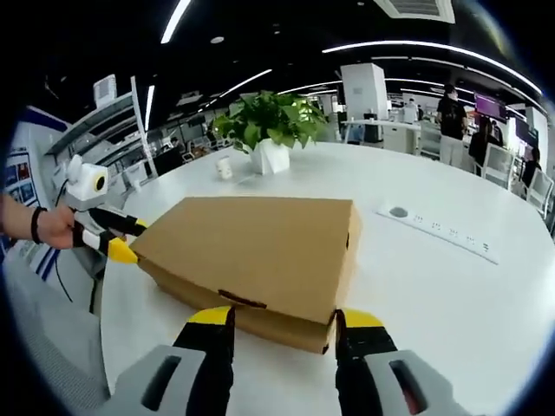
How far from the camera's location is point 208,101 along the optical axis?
4784 millimetres

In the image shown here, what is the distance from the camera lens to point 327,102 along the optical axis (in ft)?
15.668

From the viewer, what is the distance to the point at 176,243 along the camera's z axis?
7.02 inches

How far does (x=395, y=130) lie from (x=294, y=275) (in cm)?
307.2

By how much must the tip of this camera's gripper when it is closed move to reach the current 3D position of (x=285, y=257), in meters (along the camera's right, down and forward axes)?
(-0.011, -0.030, 0.008)

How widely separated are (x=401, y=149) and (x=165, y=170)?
3548mm

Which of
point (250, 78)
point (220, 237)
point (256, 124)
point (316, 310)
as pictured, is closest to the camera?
point (316, 310)

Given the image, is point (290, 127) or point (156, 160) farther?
point (156, 160)

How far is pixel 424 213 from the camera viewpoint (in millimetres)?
307

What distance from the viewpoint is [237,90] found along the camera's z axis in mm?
4845

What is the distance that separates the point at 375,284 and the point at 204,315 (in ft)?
0.660

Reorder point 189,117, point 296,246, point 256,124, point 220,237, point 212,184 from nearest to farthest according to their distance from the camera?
1. point 296,246
2. point 220,237
3. point 256,124
4. point 212,184
5. point 189,117

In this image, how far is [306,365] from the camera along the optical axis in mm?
140

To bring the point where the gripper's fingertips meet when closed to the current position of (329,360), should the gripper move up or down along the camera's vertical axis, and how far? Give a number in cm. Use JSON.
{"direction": "down", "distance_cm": 8.0}

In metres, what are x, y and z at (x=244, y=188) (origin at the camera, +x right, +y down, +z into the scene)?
(-0.126, -0.108, 0.551)

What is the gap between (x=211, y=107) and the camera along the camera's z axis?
4.940 metres

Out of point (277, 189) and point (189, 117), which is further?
point (189, 117)

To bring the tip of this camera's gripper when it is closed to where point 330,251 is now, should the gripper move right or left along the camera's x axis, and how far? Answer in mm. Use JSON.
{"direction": "right", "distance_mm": 23}

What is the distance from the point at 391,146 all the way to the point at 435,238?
2.872 m

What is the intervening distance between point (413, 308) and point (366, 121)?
11.478ft

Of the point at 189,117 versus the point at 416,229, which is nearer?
the point at 416,229

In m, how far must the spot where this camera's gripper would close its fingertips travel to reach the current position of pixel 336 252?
0.043

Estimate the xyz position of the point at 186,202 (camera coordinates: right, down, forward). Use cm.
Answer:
(-16.3, -3.5, 27.1)

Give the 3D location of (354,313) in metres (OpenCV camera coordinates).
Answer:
(0.040, 0.052, 0.093)

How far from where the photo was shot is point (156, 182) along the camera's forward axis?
40.58 inches

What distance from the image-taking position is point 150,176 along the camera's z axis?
1.698 meters

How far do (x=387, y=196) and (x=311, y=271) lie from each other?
36.1 cm
